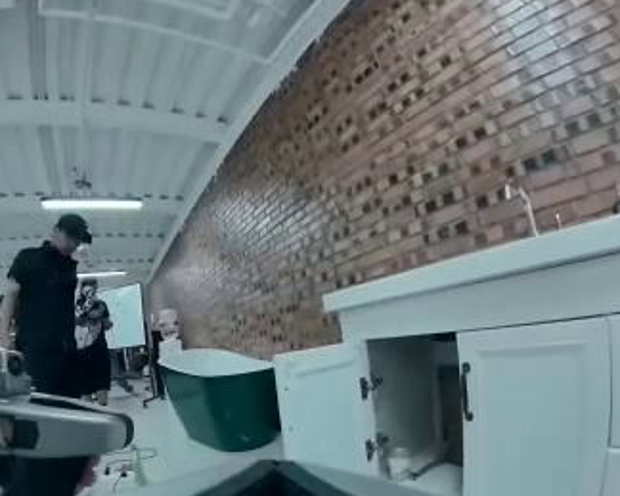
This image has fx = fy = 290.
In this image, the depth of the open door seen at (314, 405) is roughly 62.2 cm.
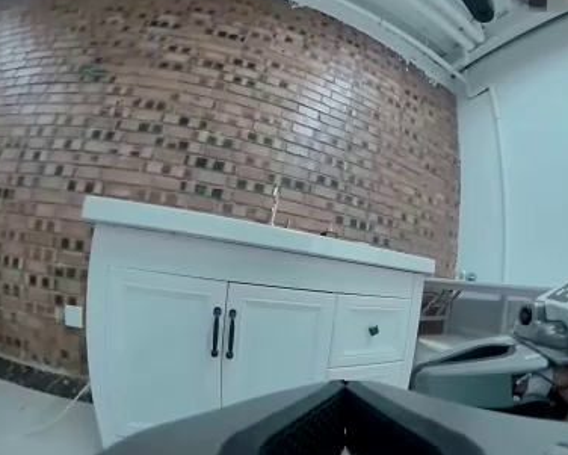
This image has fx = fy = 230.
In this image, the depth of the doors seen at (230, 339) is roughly 51.5 cm.
